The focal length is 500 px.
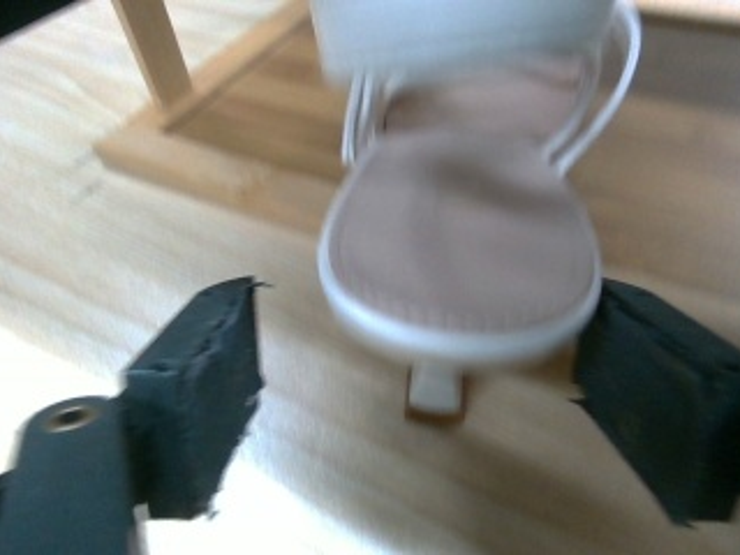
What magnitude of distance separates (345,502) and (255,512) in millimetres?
22

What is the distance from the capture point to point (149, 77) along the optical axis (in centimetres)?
21.6

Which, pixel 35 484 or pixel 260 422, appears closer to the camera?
pixel 35 484

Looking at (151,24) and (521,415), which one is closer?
(521,415)

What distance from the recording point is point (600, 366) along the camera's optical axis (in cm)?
8.5

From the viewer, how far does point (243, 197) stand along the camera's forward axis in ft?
0.62

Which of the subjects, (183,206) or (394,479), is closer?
(394,479)

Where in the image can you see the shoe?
[459,248]

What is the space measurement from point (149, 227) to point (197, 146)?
0.04 m

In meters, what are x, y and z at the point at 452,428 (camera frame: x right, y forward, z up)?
(0.022, 0.134, -0.041)

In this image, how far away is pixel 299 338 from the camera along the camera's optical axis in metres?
0.16

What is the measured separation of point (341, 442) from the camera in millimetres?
134

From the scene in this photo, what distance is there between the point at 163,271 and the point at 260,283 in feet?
0.12

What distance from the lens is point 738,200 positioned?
0.576 ft

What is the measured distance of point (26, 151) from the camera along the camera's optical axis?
0.754ft

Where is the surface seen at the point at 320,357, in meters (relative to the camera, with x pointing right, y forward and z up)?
(-0.015, 0.151, -0.024)

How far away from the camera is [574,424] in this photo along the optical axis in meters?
0.13

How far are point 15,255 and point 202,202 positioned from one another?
71 mm
